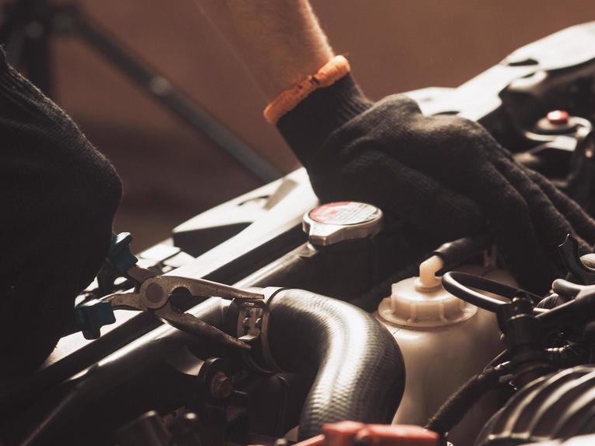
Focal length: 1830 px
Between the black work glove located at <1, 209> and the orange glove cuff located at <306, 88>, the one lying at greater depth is the orange glove cuff.
